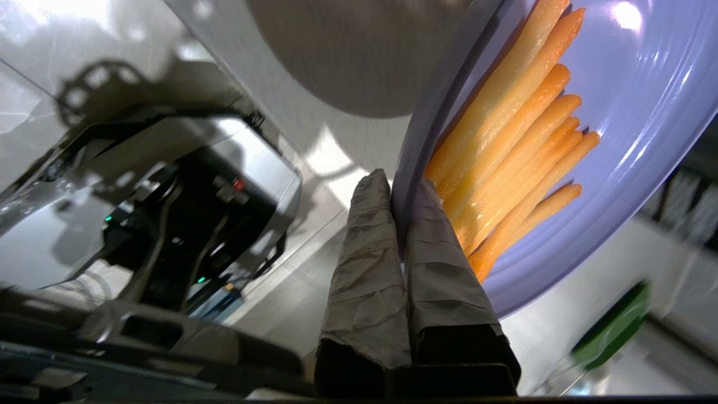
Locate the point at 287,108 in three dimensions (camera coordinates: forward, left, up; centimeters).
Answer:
(23.1, 4.6, 6.2)

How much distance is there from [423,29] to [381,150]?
90mm

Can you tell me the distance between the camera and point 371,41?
23.4 centimetres

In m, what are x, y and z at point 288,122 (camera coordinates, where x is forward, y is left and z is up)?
(0.237, 0.047, 0.055)

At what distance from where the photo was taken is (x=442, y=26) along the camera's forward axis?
25.3 cm

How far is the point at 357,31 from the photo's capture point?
0.227 meters

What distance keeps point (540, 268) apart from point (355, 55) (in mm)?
173

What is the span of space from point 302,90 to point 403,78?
3.00 inches

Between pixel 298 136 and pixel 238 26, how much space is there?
0.075m

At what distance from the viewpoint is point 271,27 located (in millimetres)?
202

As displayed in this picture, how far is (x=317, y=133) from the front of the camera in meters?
0.251

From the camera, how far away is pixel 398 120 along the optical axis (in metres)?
0.280

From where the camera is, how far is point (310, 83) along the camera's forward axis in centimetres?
23.0

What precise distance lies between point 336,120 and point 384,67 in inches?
1.92

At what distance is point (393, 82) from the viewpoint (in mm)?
259

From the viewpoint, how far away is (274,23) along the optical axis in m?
0.202

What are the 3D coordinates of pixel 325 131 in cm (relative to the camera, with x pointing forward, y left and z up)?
(25.3, 2.4, 5.2)

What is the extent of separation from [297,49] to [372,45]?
51mm
